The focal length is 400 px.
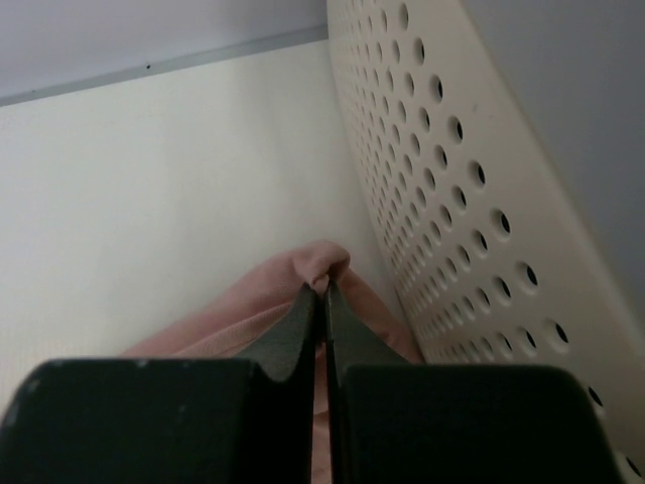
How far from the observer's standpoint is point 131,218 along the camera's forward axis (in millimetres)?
234

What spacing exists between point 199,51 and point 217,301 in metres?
0.189

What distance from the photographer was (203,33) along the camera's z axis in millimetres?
270

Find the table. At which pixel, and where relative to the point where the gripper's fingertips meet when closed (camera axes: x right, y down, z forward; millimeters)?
(171, 193), offset (-93, -48, 89)

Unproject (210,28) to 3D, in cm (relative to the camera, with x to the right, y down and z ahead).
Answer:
(-8.0, -14.9, 26.8)

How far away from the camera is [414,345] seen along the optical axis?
0.631ft

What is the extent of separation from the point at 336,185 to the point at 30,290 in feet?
0.609

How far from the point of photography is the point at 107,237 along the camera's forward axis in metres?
0.231

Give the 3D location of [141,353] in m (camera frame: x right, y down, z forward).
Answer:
(-0.096, 0.056, 0.202)

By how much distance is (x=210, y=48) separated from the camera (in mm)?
283

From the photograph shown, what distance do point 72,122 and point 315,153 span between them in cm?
16.6

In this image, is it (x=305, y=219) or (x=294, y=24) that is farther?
(x=294, y=24)

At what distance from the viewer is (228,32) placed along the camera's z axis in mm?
274

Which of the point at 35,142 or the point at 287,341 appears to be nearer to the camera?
the point at 287,341

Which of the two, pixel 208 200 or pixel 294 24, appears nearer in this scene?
pixel 208 200

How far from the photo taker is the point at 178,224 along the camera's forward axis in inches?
9.12

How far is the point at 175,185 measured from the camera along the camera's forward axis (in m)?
0.240

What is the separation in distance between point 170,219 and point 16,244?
3.69 inches

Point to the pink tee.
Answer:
(272, 303)
